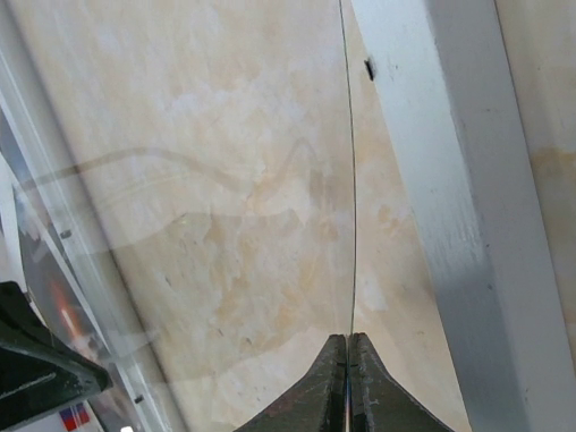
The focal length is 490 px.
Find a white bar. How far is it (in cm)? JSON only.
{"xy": [431, 39], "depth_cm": 10.5}
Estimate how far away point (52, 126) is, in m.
0.33
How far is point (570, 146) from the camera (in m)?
0.11
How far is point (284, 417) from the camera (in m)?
0.08
